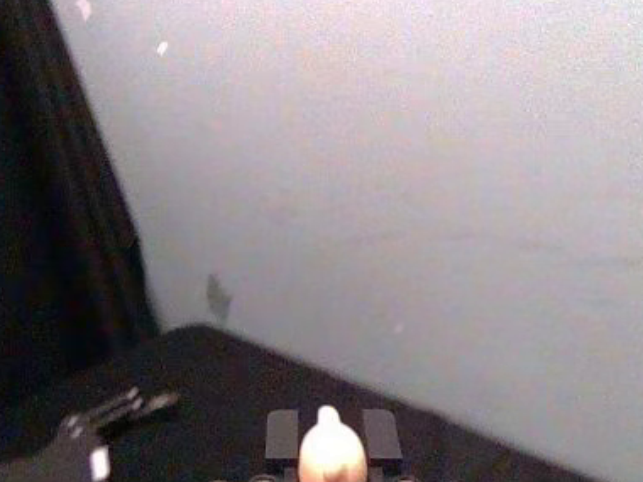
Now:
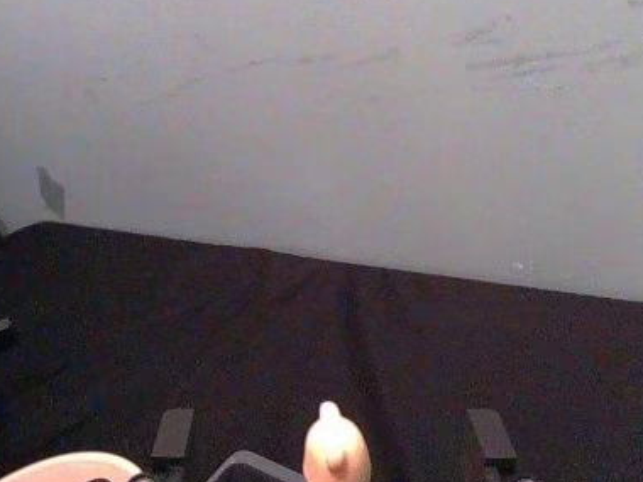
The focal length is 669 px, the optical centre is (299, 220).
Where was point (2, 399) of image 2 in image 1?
out of view
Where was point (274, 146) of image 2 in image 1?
[472, 318]
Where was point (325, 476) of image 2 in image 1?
moved
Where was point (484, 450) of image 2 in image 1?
on the gripper
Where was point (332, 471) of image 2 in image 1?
moved
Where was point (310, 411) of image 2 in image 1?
out of view
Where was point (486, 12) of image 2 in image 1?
out of view
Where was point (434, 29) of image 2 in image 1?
out of view
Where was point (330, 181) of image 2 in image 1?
[531, 369]
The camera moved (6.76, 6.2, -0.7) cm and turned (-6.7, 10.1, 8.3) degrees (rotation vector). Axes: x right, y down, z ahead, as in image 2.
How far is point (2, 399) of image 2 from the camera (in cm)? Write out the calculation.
In image 1: out of view, so can't triangulate
Depth ≈ 52.9 cm
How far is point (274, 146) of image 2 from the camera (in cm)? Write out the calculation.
In image 1: (472, 318)
Lens distortion: small
Without the rotation = (472, 318) rotated by (6.7, -10.1, -8.3) degrees = (356, 221)
Shift in x = 356 - 274 = 82 px
Pixels from centre = 356 - 299 = 57 px
Depth = (focal length * move right - pixels from centre * move ahead) / shift = (669 * 6.76 - 57 * (-0.7)) / 82 = (4522.44 - (-39.9)) / 82 = 4562.34 / 82 = 55.6 cm
